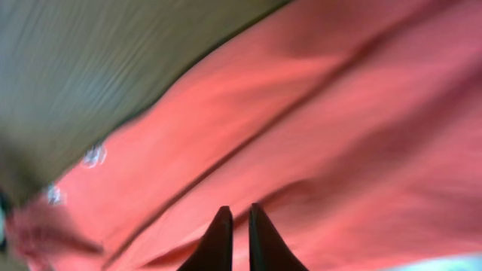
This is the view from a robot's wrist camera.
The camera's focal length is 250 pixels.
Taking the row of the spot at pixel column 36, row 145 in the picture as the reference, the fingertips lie below it.
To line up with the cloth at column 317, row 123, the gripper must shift right.
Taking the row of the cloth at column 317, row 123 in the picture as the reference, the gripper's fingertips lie below it.
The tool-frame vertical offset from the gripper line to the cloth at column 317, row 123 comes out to 0.7 cm up.
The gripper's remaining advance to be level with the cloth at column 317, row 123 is 8.6 cm.
